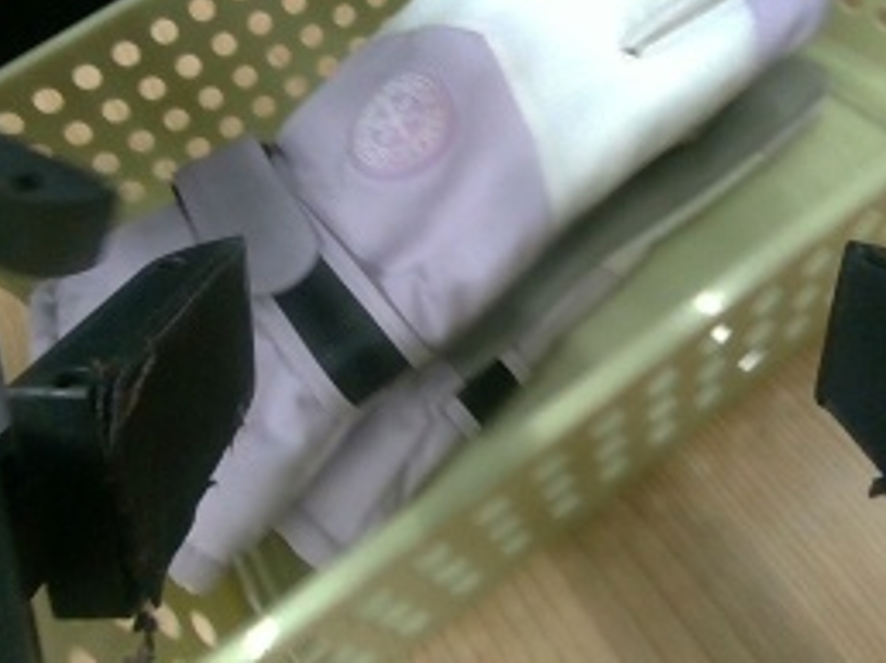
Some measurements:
Query: Coming at the glove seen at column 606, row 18 from the same side as the round printed logo: is that the right or left in the camera image?
Result: left
Query: If some code reports x(the round printed logo) < x(the glove) for this photo, which way across the image, left or right, does its x-axis run?
Result: right
